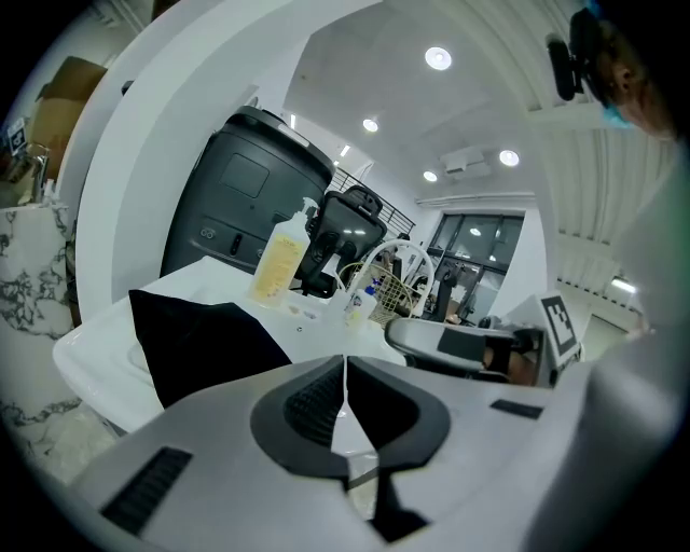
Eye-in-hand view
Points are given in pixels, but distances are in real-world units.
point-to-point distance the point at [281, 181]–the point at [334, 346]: 25.1in
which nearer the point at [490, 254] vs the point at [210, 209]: The point at [210, 209]
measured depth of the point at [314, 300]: 22.9in
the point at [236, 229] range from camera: 21.3in
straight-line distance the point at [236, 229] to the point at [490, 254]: 228.2in
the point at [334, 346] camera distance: 20.0in
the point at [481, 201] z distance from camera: 159.6in
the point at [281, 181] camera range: 22.1in
